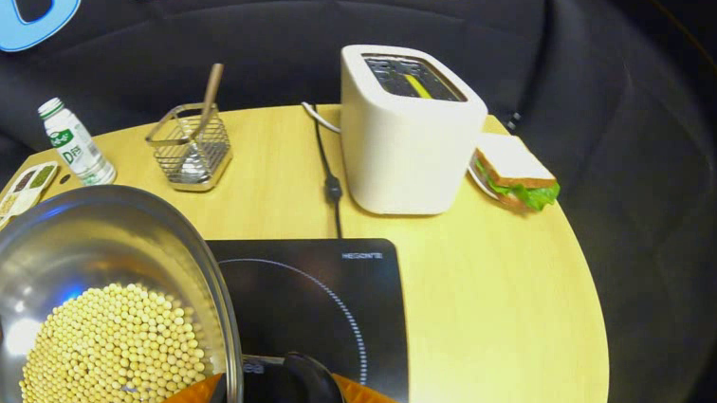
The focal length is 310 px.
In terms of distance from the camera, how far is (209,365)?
0.427 ft

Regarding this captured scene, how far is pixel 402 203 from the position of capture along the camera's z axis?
0.343 metres

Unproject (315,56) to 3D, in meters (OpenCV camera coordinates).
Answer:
(-0.073, -0.380, 0.625)

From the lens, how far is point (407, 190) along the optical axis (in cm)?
32.6

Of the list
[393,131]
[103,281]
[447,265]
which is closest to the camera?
[103,281]

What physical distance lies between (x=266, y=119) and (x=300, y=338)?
45.7cm

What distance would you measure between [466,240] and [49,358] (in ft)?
1.446

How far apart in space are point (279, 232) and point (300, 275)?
0.107m

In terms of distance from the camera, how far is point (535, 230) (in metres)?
0.373

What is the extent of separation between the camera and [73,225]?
14.5 centimetres

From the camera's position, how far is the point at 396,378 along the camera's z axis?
7.54 inches

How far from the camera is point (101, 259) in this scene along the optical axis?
0.159 m

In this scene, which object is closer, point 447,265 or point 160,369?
point 160,369

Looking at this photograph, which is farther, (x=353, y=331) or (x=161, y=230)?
(x=353, y=331)

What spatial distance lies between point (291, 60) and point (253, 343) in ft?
2.138

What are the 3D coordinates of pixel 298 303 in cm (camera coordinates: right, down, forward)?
(-4.6, 9.3, 22.9)

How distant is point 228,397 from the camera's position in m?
0.083

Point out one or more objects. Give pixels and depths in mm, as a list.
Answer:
- induction cooktop [321,285]: 243 mm
- steel pot [84,278]: 156 mm
